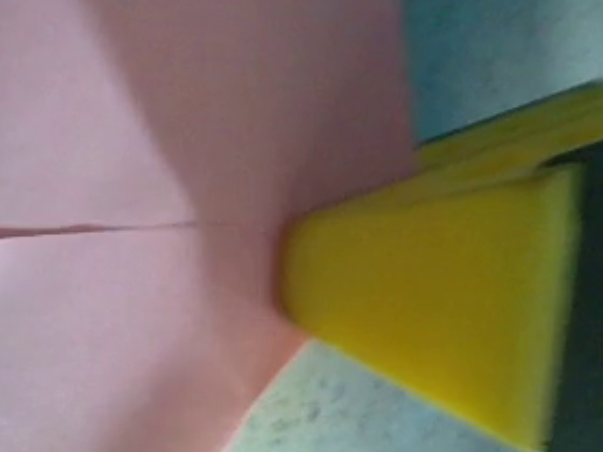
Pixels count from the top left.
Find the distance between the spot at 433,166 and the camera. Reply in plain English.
Estimated at 0.125 meters.
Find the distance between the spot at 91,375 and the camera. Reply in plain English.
Estimated at 0.104 meters.
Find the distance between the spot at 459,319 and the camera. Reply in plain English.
Estimated at 0.106 meters.
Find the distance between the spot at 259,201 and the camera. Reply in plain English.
Estimated at 0.129 meters.
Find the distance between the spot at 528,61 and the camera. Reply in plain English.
Estimated at 0.250 meters.
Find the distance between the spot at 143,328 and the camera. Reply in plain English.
Estimated at 0.111 meters.
